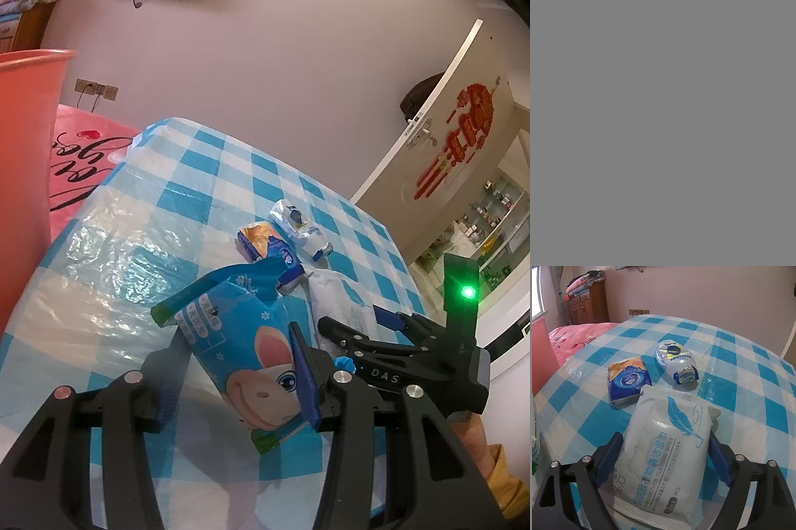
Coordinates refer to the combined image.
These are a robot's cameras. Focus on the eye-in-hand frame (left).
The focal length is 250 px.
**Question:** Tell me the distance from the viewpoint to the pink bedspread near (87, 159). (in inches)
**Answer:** ~14.1 inches

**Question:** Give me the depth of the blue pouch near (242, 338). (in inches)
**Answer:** ~3.7 inches

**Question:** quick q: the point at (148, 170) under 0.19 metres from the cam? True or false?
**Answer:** False

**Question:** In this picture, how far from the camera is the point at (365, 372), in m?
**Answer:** ~0.154 metres

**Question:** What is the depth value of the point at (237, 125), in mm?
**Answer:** ~1295 millimetres

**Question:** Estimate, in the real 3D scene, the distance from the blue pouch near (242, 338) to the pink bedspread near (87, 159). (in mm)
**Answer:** ~478 millimetres

